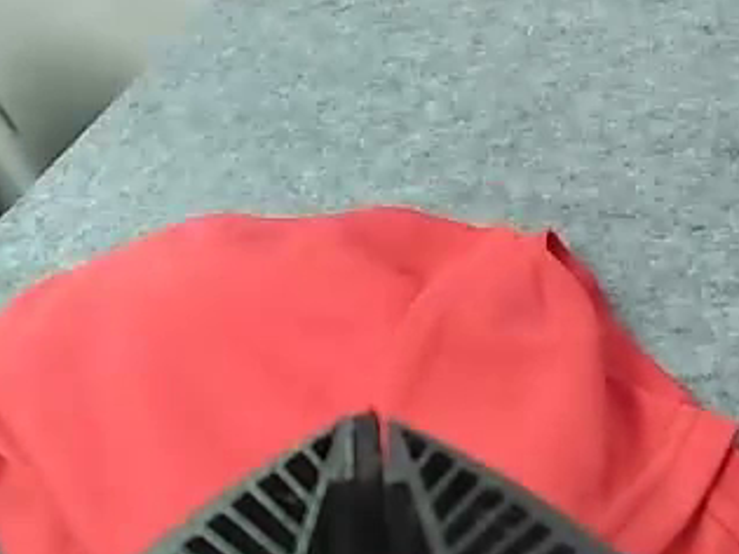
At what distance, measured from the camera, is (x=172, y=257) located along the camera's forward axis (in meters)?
0.33

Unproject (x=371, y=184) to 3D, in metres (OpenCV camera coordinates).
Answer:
(0.001, -0.036, 0.414)

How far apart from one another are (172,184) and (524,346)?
232mm

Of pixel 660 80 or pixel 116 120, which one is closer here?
pixel 660 80

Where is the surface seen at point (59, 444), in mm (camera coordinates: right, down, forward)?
(-88, 48, 311)

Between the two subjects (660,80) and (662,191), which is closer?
(662,191)

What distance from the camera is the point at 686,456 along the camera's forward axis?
0.27 m

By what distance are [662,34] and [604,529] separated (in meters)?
0.24

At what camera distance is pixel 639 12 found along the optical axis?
0.43 meters

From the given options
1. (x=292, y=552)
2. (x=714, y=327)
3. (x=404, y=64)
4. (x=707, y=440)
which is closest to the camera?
(x=292, y=552)

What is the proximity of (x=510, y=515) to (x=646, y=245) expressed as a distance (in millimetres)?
243

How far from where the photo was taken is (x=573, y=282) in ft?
0.98

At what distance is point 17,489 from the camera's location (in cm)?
34.6

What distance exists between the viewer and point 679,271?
0.33 m

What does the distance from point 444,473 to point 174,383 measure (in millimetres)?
183

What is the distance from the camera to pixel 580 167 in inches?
14.79

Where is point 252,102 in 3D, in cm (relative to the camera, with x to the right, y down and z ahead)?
(-5.4, -8.0, 48.9)

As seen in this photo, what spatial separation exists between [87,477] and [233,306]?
61 millimetres

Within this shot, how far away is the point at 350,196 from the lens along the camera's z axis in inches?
16.26

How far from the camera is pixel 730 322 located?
304 millimetres

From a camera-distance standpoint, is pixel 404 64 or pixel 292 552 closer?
pixel 292 552

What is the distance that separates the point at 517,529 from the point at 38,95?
0.94 m

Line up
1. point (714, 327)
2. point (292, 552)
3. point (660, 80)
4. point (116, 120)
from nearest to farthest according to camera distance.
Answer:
point (292, 552), point (714, 327), point (660, 80), point (116, 120)
